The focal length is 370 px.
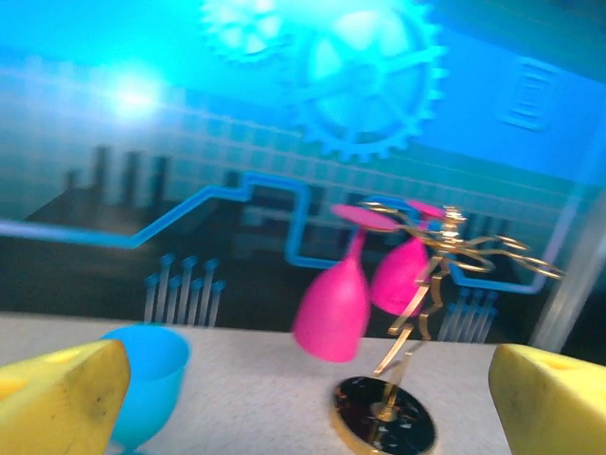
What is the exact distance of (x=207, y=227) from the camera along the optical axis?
2.038ft

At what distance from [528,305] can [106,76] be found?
950mm

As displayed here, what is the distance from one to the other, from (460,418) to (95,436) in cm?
64.4

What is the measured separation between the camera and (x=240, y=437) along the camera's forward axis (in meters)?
0.465

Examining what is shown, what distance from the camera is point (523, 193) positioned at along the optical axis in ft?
2.448

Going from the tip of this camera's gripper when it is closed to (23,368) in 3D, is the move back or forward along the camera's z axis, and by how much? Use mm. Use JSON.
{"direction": "back", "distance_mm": 18}

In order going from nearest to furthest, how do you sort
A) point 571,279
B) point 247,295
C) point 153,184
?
point 153,184 → point 247,295 → point 571,279

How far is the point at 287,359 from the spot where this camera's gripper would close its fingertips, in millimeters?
578

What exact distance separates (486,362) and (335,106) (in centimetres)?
61.1

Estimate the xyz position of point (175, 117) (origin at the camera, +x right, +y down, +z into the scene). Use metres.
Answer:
(-0.194, -0.167, 0.559)

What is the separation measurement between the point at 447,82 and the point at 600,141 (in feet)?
1.250

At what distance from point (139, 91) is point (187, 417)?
1.506 feet

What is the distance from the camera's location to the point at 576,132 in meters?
0.728

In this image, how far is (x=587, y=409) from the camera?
63 mm

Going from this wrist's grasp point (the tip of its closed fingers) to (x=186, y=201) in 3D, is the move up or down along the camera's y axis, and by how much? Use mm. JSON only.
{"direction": "up", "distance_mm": 76}

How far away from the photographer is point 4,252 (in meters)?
0.561

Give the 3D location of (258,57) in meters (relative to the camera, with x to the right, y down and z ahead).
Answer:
(-0.067, -0.259, 0.560)

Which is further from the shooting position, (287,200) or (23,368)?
(287,200)

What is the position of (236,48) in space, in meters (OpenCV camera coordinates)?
(-0.100, -0.267, 0.549)

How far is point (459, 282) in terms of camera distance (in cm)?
78.0

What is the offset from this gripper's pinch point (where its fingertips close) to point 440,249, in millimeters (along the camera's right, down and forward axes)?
(162, -7, 344)

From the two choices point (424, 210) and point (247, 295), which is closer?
point (424, 210)

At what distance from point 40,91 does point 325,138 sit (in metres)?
0.422

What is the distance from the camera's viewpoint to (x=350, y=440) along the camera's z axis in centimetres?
48.3

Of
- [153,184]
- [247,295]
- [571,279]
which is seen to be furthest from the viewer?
[571,279]

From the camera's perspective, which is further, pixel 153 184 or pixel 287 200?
pixel 287 200

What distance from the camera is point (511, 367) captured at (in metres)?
0.085
